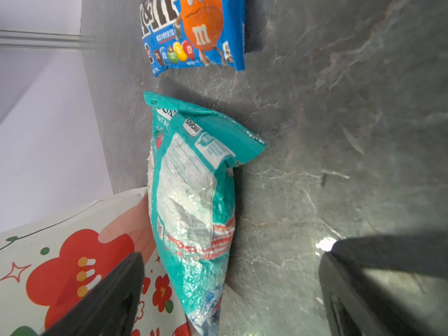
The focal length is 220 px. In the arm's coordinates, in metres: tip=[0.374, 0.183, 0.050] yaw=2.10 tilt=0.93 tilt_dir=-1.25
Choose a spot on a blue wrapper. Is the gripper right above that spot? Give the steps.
Blue wrapper: pixel (192, 8)
Spot straight below the gripper: (282, 228)
Gap right in the picture ≈ -0.048 m
Gap up in the picture ≈ 0.104 m
Picture right, in the arm's axes = (cos(yaw), sin(yaw)) = (cos(2.10), sin(2.10)) = (-0.505, 0.863)
Picture up, in the arm's axes = (-sin(yaw), cos(yaw)) = (-0.863, -0.505)
Move = gap right × picture right + gap up × picture up = -0.048 × (-0.505, 0.863) + 0.104 × (-0.863, -0.505) = (-0.066, -0.094) m
New position = tip + move = (0.374, 0.183) + (-0.066, -0.094) = (0.308, 0.089) m
Length of the move = √((-0.066)² + (-0.094)²) = 0.115 m
Lined up (within 0.02 m)? 0.115 ≥ 0.02, so no
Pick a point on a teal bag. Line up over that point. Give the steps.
Teal bag: pixel (200, 144)
Spot straight below the gripper: (282, 228)
Gap right in the picture ≈ -0.041 m
Gap up in the picture ≈ 0.038 m
Picture right, in the arm's axes = (cos(yaw), sin(yaw)) = (cos(2.10), sin(2.10)) = (-0.505, 0.863)
Picture up, in the arm's axes = (-sin(yaw), cos(yaw)) = (-0.863, -0.505)
Move = gap right × picture right + gap up × picture up = -0.041 × (-0.505, 0.863) + 0.038 × (-0.863, -0.505) = (-0.012, -0.055) m
New position = tip + move = (0.374, 0.183) + (-0.012, -0.055) = (0.362, 0.128) m
Length of the move = √((-0.012)² + (-0.055)²) = 0.056 m
Lined up to begin with (within 0.02 m)? 0.056 ≥ 0.02, so no
